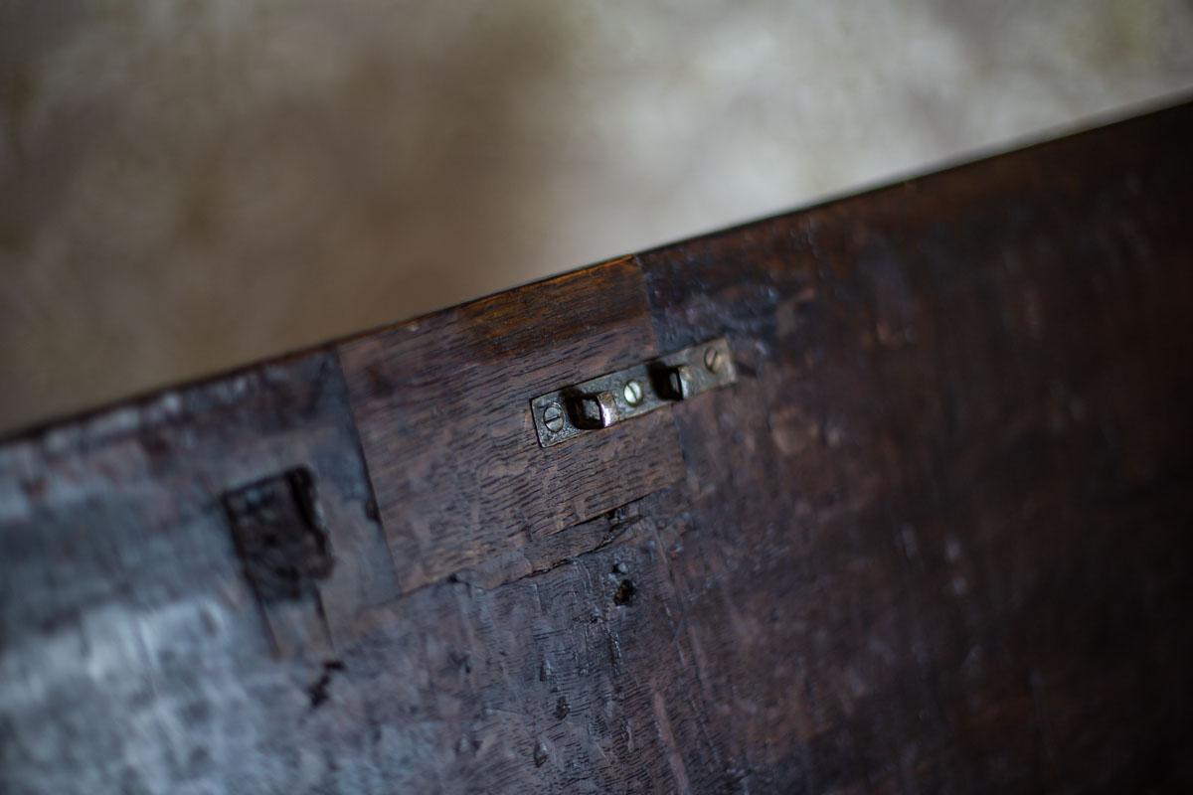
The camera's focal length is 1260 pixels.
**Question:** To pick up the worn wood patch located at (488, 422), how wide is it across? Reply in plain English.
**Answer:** The real-world width of the worn wood patch located at (488, 422) is close to 8.2 centimetres.

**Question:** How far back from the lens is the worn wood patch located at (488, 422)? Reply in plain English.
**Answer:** The estimated depth of the worn wood patch located at (488, 422) from the camera is 31.4 centimetres.

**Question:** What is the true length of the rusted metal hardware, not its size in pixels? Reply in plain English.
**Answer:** The overall length of the rusted metal hardware works out to 5.5 centimetres.

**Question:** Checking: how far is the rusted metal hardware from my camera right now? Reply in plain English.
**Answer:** The camera is separated from the rusted metal hardware by 33.3 centimetres.

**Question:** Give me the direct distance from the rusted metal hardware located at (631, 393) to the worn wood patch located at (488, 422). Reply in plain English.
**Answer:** The Euclidean distance from the rusted metal hardware located at (631, 393) to the worn wood patch located at (488, 422) measures 4.2 centimetres.

